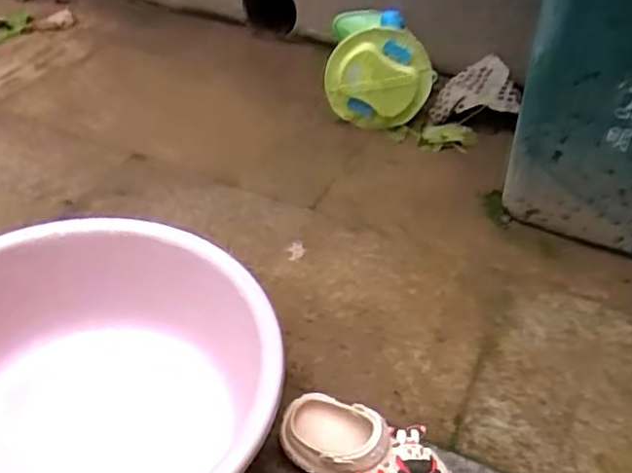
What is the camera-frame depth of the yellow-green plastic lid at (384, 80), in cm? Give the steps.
Edges: (323, 80), (433, 80)
Physical span parallel to the image plane ≈ 18.1 cm
Span in pixels = 433 − 323 = 110 px
Focal length ≈ 660 px
Distance from the camera = focal length × physical span ÷ span in pixels = 660 × 18.1 ÷ 110 = 108.6 cm
